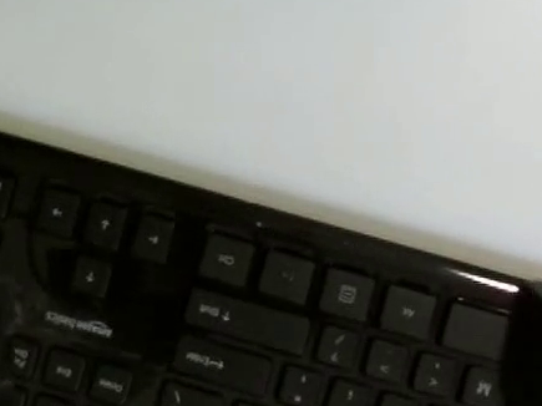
Question: please estimate depth for the point at column 525, row 156
Answer: 38.2 centimetres

Question: Range to the point at column 130, row 245?
Answer: 34.9 centimetres

Question: How long would a straight line from the point at column 181, row 179 to the point at column 84, row 143 be?
Answer: 4.1 centimetres

Question: Tell me how far into the scene the point at column 181, row 179 sits, measured from the camera.
Answer: 36.5 centimetres

Question: depth of the point at column 91, row 90
Answer: 35.8 centimetres

Question: Let me know the depth of the point at column 335, row 272.
Answer: 36.0 centimetres

Question: please estimate depth for the point at column 84, row 143
Answer: 35.9 centimetres

